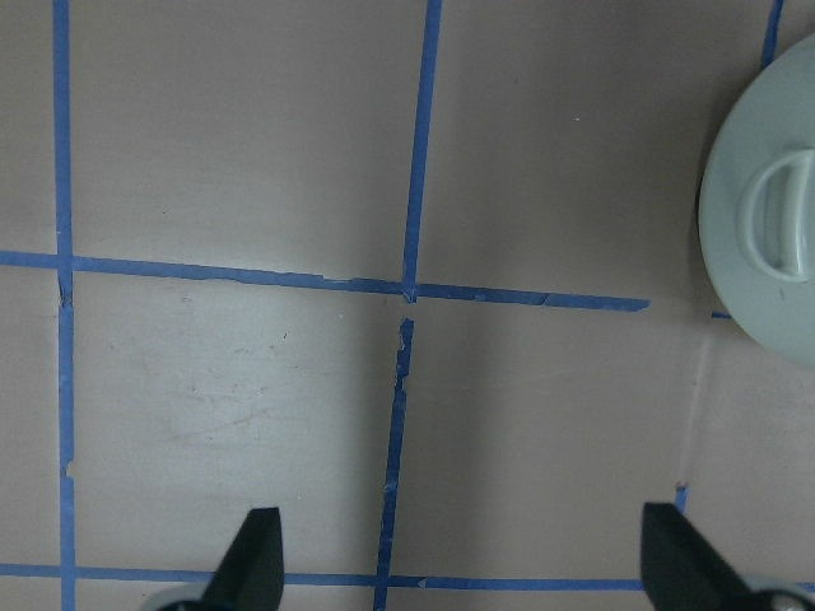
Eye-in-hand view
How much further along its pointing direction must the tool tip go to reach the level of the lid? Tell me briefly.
Looks like 18.8 centimetres.
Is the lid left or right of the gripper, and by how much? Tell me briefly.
Approximately 18.2 centimetres right.
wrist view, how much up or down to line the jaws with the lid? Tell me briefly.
Should be 9.8 centimetres up.
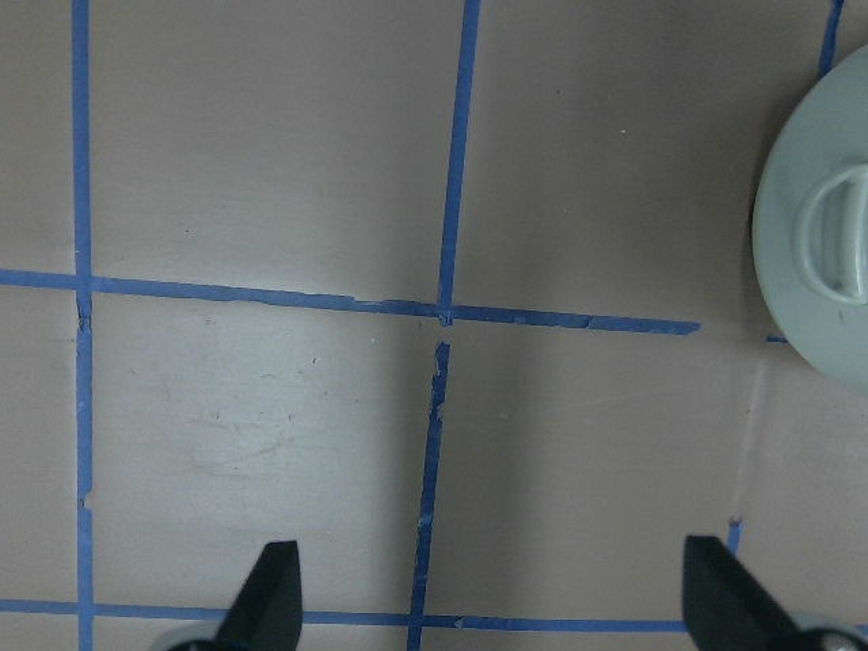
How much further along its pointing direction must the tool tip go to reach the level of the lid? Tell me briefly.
Looks like 17.6 centimetres.
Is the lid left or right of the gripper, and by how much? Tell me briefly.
Approximately 17.8 centimetres right.
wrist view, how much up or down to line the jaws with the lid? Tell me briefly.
Should be 10.5 centimetres up.
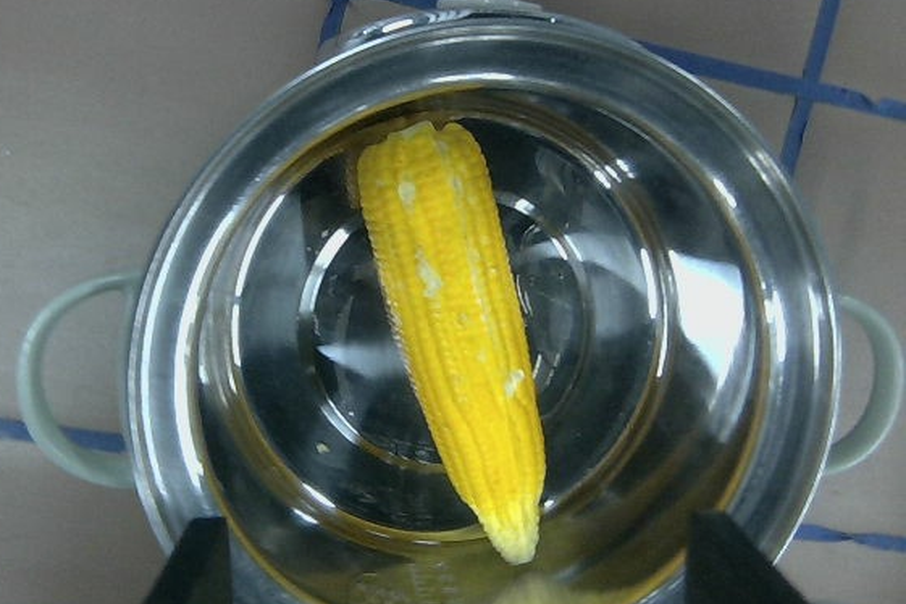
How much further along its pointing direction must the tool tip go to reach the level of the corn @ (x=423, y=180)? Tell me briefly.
Looks like 12.4 centimetres.
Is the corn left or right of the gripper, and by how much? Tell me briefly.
Approximately 0.2 centimetres left.
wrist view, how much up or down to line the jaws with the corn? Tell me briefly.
Should be 7.4 centimetres up.
